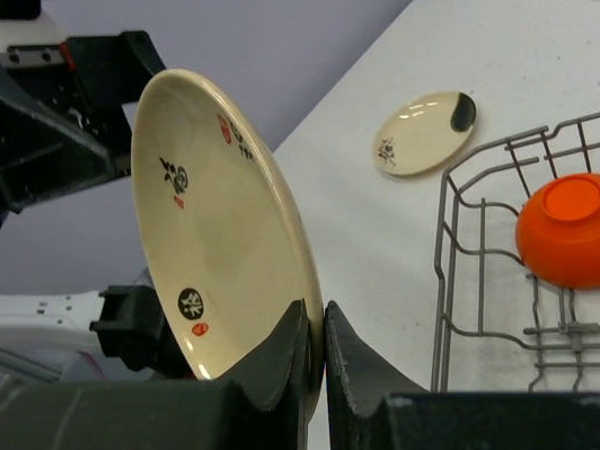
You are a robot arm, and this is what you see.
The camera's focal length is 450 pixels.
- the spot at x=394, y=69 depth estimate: 76.9 centimetres
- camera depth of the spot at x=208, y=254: 21.5 centimetres
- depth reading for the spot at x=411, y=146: 62.3 centimetres
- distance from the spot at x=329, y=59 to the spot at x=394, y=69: 16.6 centimetres
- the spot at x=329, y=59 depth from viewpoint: 88.4 centimetres
